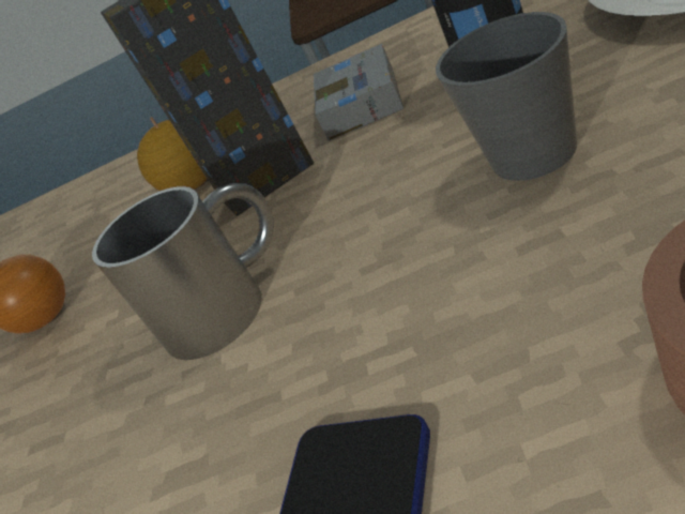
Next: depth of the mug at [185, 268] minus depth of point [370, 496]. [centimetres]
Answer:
11.0 centimetres
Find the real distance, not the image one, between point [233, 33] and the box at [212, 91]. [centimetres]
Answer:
4.4 centimetres
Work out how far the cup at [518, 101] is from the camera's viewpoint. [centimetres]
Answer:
43.0 centimetres
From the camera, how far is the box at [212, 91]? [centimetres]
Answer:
55.2 centimetres
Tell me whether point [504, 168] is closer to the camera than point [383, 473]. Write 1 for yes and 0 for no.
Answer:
0
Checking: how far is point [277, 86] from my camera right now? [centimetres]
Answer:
77.8 centimetres
